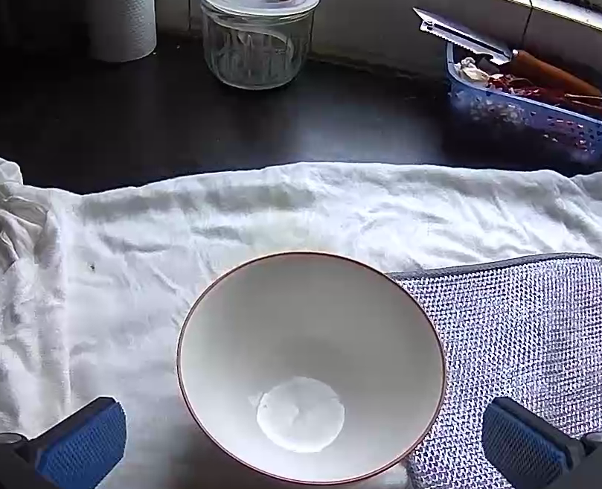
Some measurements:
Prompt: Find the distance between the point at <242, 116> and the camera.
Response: ~0.446 metres

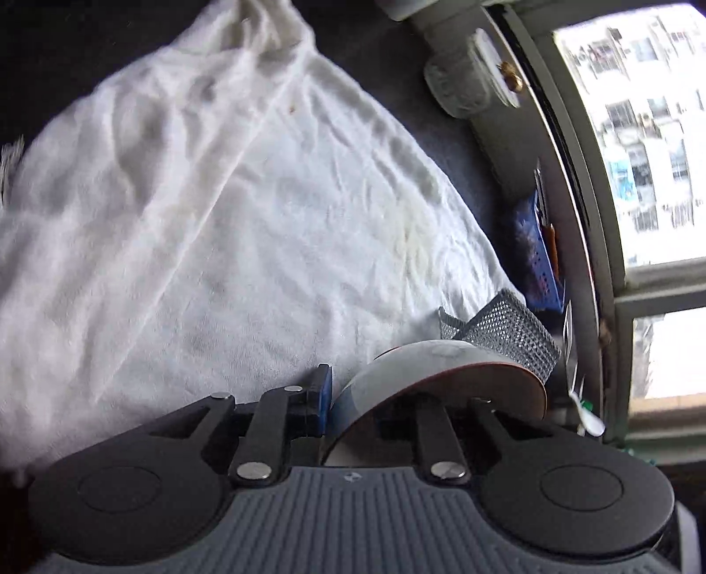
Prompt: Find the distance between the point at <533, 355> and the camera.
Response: ~0.159 metres

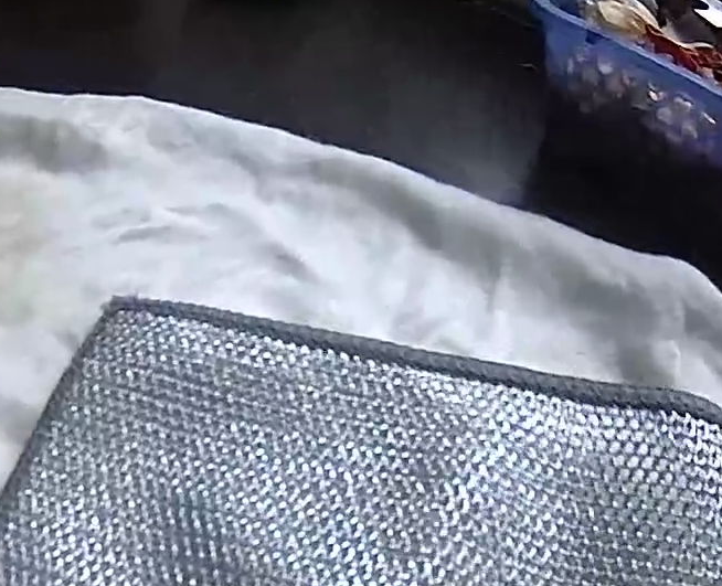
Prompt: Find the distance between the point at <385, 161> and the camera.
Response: ~0.278 metres

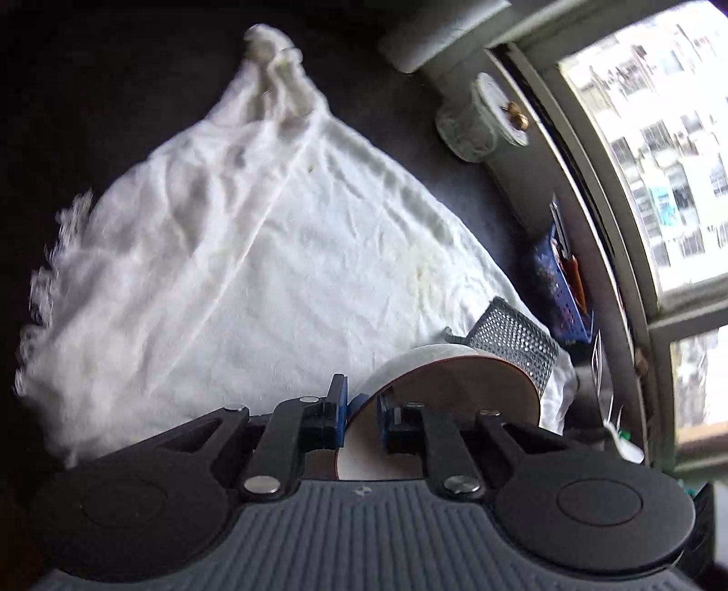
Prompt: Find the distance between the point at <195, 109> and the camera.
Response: ~0.176 metres

